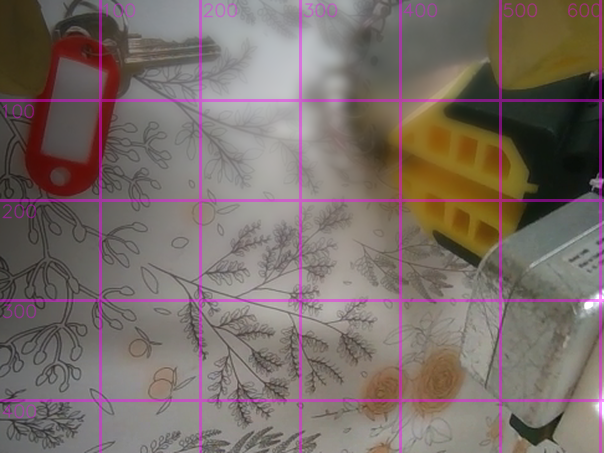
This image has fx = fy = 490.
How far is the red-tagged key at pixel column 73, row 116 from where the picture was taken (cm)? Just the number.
14.9
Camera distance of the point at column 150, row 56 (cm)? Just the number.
16.0
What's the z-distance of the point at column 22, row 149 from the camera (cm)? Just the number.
14.3
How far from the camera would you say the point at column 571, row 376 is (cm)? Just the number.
10.2
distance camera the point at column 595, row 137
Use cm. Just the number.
14.4
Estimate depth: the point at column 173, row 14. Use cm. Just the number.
16.2
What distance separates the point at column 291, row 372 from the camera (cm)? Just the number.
21.4
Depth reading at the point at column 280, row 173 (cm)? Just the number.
19.4
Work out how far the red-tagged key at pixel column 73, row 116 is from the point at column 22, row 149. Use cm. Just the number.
1.8
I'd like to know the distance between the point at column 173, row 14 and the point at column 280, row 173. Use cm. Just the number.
6.8
